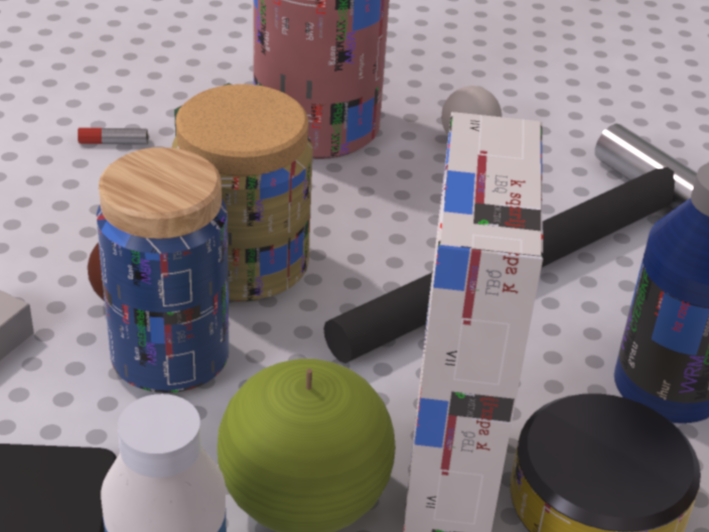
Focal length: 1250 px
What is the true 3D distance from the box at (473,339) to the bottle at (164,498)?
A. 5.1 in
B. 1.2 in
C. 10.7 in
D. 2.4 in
A
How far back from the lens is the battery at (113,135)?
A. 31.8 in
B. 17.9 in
A
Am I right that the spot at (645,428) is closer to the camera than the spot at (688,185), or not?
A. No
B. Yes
B
